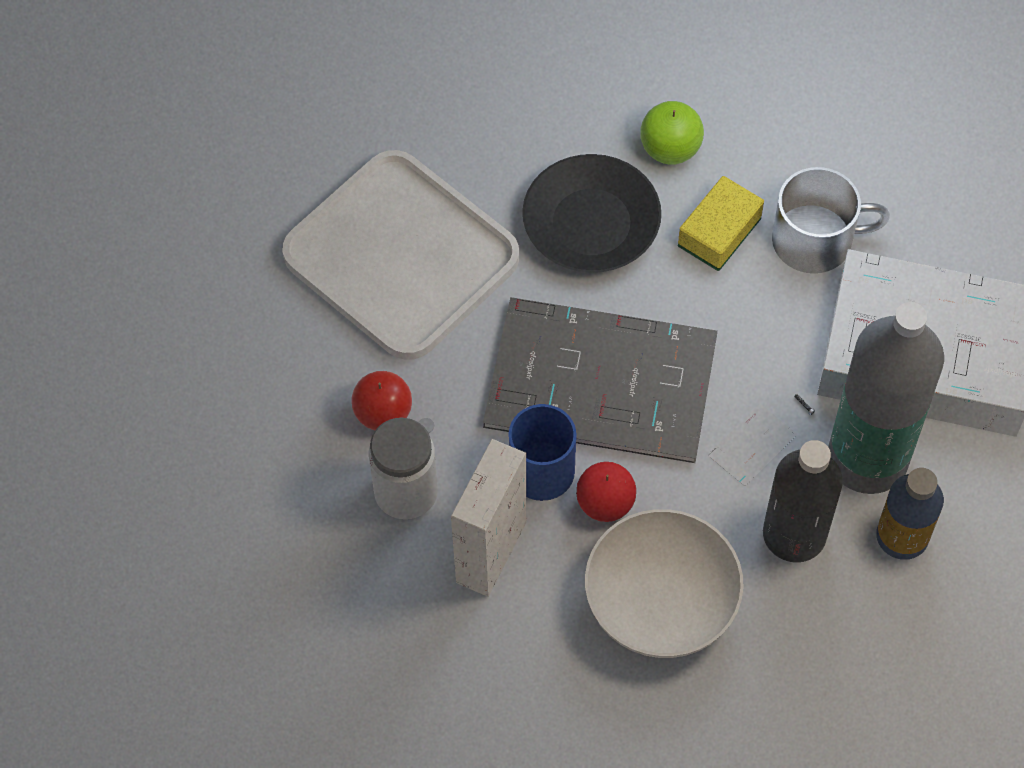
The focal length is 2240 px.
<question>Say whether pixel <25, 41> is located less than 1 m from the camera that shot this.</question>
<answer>No</answer>
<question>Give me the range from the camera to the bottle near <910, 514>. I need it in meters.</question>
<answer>2.27 m</answer>
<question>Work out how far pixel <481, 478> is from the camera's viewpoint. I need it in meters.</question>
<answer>2.21 m</answer>
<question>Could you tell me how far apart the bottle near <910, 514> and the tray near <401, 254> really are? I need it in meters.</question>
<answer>0.65 m</answer>
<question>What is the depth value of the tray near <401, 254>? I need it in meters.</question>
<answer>2.53 m</answer>
